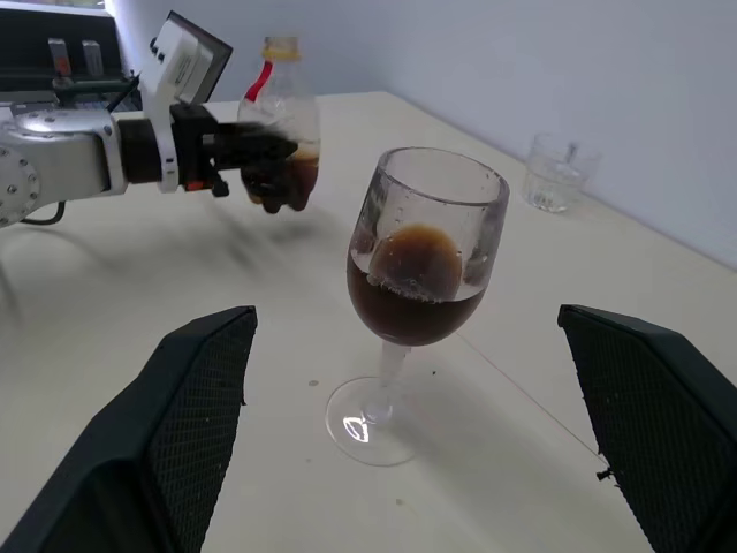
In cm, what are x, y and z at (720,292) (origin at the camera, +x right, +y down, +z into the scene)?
(38.4, 1.8, 47.8)

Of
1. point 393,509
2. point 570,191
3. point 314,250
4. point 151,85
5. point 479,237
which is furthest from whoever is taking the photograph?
point 570,191

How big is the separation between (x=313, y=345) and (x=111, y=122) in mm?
212

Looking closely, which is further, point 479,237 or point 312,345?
point 312,345

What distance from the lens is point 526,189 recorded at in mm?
585

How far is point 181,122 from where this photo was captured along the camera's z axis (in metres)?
0.332

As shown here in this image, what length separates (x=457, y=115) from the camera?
2.489ft

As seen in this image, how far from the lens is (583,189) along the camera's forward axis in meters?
0.575

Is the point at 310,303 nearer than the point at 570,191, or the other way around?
the point at 310,303

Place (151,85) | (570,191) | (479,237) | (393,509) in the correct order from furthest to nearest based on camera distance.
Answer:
(570,191) > (151,85) > (393,509) > (479,237)

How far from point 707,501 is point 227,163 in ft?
1.193

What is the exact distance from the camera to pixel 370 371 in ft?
1.058

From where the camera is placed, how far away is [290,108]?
1.207ft

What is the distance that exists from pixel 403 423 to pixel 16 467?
0.215 metres

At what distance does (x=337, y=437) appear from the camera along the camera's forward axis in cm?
27.7

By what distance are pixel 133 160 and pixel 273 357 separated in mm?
177

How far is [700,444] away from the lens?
2.43 inches

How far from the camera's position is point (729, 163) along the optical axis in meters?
0.488

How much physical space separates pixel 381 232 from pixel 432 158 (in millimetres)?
46

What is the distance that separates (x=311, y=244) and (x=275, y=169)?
81mm

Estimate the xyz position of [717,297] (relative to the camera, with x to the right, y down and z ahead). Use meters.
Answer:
(0.374, 0.023, 0.469)

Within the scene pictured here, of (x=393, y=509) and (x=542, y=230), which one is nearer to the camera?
(x=393, y=509)

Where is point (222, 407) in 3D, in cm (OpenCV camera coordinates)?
(-2.5, 2.3, 8.1)
